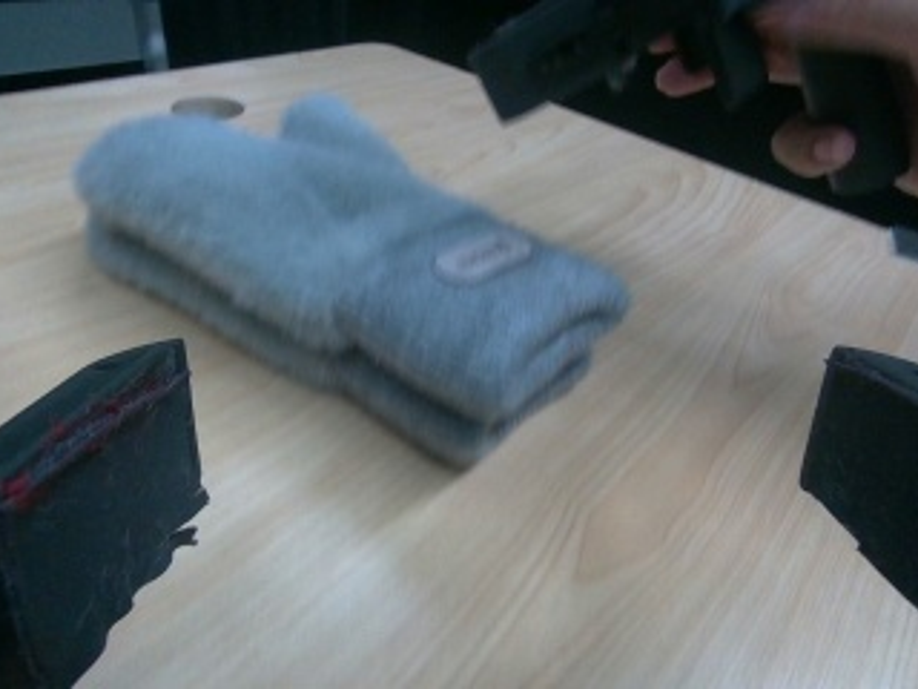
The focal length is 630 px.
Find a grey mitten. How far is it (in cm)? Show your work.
Pixel: (403, 300)
Edge pixels: (121, 127), (569, 383)
Apparent span = √((569 - 121)² + (383 - 127)²) = 516 px
True span ≈ 20.5 cm
Distance = focal length · true span / apparent span = 630 · 20.5 / 516 = 25.0 cm
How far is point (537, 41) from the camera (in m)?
0.18
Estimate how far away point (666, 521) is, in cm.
20.6
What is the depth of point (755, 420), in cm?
25.0
